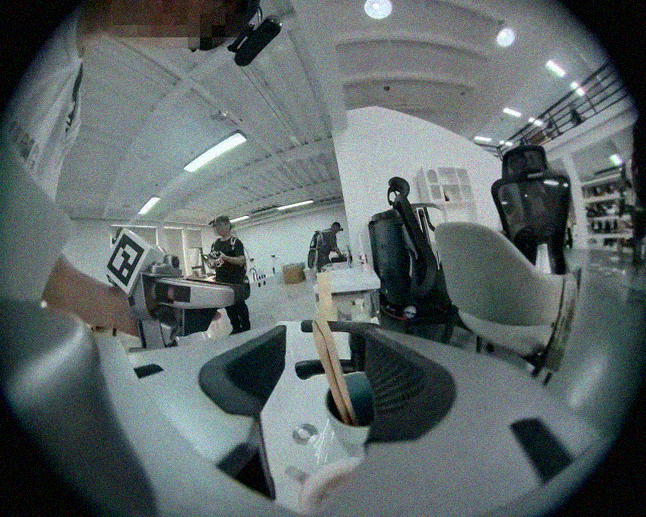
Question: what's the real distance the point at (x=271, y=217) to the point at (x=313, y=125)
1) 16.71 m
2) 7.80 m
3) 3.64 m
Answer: 3)

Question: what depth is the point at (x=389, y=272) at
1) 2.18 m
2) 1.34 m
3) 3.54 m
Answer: 2)

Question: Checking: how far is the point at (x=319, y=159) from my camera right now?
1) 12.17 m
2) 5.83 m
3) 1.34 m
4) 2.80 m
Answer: 4)

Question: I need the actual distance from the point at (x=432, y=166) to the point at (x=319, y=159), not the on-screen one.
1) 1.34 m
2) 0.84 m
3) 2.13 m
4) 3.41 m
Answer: 3)

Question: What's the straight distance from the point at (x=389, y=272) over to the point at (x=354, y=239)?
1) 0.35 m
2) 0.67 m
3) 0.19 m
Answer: 2)

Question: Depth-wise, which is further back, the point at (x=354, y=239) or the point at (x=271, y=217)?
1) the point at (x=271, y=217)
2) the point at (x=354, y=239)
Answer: 1)

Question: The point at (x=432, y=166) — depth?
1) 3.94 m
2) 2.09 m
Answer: 2)

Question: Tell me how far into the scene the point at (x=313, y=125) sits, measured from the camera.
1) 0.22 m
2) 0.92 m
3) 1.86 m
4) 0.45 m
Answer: 3)

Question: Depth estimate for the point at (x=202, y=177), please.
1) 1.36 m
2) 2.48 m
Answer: 2)

